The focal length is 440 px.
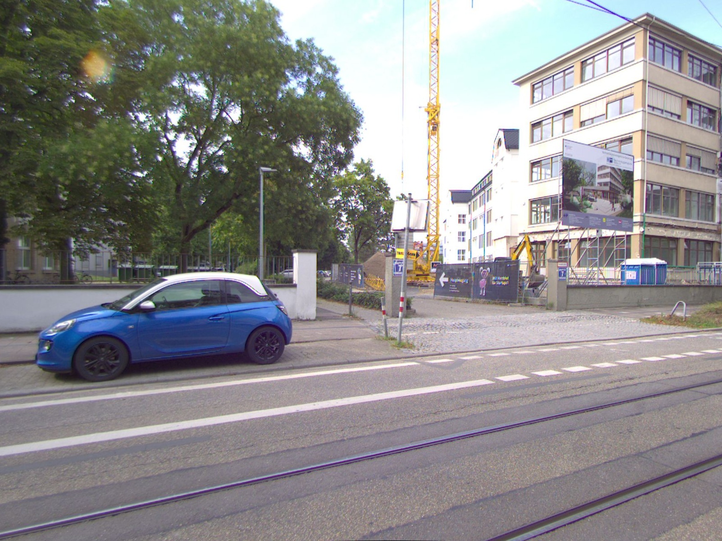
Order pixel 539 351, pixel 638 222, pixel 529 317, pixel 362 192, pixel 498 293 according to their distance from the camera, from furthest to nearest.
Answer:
pixel 362 192, pixel 638 222, pixel 498 293, pixel 529 317, pixel 539 351

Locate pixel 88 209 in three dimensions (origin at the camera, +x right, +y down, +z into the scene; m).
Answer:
(-10.09, -2.17, 17.33)

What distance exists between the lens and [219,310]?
284 inches

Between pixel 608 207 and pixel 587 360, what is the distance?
15.0 m

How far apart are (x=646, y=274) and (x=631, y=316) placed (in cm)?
884

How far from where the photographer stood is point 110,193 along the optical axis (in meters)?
15.9

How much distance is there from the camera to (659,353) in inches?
315

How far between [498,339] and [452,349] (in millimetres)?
1723

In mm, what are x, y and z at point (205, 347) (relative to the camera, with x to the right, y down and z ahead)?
(-2397, 1158, 7093)

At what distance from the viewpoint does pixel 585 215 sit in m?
18.9

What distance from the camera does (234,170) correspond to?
16.8m

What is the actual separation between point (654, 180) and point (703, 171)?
7496mm

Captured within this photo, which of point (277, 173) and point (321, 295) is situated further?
point (321, 295)

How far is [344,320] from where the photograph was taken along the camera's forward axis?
12.1 metres

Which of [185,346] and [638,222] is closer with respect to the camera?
[185,346]

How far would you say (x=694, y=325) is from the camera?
13266 mm

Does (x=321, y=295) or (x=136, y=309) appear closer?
(x=136, y=309)

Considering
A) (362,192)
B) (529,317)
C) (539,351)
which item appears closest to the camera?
(539,351)

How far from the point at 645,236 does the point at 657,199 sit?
3378 mm

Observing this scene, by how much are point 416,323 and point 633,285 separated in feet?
44.2

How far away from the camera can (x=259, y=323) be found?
294 inches

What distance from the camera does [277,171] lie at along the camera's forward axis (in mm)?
17182

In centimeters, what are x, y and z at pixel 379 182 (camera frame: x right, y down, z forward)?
(184, -837, 4383)
